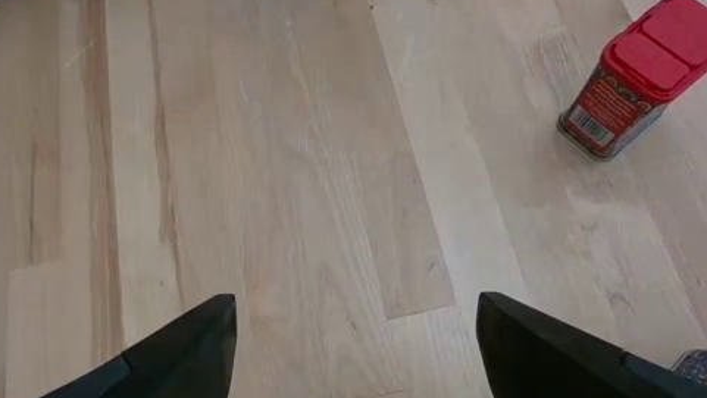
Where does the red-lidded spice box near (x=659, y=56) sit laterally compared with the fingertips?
Right 18.5 centimeters.

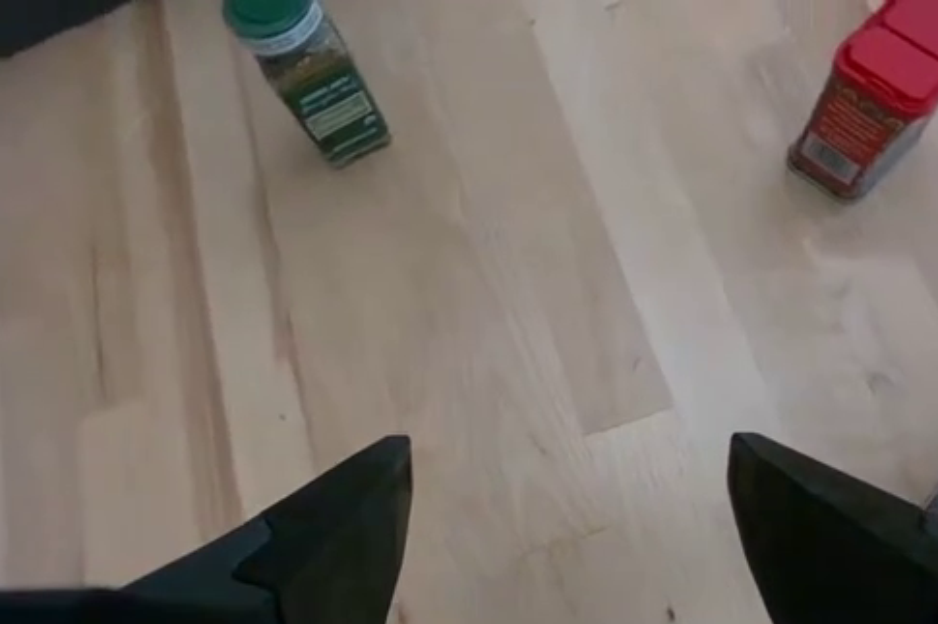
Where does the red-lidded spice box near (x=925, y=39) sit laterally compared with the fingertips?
Right 16.6 centimeters.

